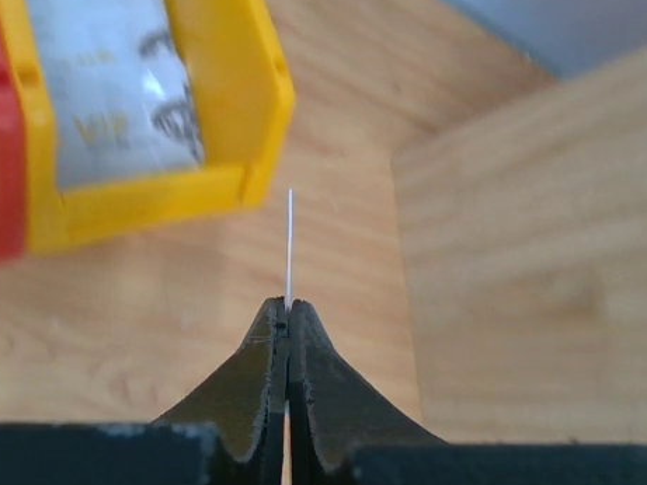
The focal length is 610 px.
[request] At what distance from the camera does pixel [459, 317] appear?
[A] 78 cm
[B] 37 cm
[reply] B
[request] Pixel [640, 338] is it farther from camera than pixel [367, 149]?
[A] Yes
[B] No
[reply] B
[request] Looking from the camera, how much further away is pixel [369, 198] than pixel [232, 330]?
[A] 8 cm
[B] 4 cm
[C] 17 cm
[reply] A
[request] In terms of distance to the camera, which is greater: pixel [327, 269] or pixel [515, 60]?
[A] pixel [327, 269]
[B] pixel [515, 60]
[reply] B
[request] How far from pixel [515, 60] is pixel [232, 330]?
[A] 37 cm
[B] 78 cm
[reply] A
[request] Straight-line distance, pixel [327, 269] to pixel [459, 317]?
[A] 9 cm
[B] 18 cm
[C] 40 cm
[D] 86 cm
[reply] A
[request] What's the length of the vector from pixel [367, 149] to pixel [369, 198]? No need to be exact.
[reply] 3 cm.
